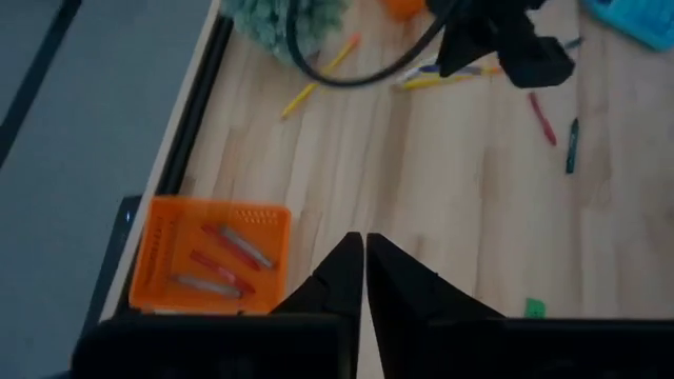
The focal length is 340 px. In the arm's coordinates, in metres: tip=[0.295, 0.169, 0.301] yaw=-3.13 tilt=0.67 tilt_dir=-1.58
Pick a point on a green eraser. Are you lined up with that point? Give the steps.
Green eraser: at (532, 308)
Where the gripper would land if it went straight down: (344, 291)
Gap right in the picture ~ 0.235 m
Gap up in the picture ~ -0.021 m
Picture right, in the arm's axes = (cos(yaw), sin(yaw)) = (cos(-3.13), sin(-3.13)) = (-1.000, -0.012)
Picture up, in the arm's axes = (-sin(yaw), cos(yaw)) = (0.012, -1.000)
Move = gap right * picture right + gap up * picture up = 0.235 * (-1.000, -0.012) + (-0.021) * (0.012, -1.000) = (-0.235, 0.018) m
Goal = tip + move = (0.295, 0.169) + (-0.235, 0.018) = (0.060, 0.187) m
Length of the move = sqrt((-0.235)**2 + 0.018**2) = 0.236 m
Lined up (within 0.02 m)? 0.236 >= 0.02, so no
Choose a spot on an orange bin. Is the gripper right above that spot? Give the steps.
Orange bin: at (176, 237)
Where the gripper would land if it went straight down: (344, 291)
Gap right in the picture ~ -0.200 m
Gap up in the picture ~ 0.060 m
Picture right, in the arm's axes = (cos(yaw), sin(yaw)) = (cos(-3.13), sin(-3.13)) = (-1.000, -0.012)
Picture up, in the arm's axes = (-sin(yaw), cos(yaw)) = (0.012, -1.000)
Move = gap right * picture right + gap up * picture up = -0.200 * (-1.000, -0.012) + 0.060 * (0.012, -1.000) = (0.201, -0.058) m
Goal = tip + move = (0.295, 0.169) + (0.201, -0.058) = (0.496, 0.111) m
Length of the move = sqrt(0.201**2 + (-0.058)**2) = 0.209 m
Lined up (within 0.02 m)? 0.209 >= 0.02, so no
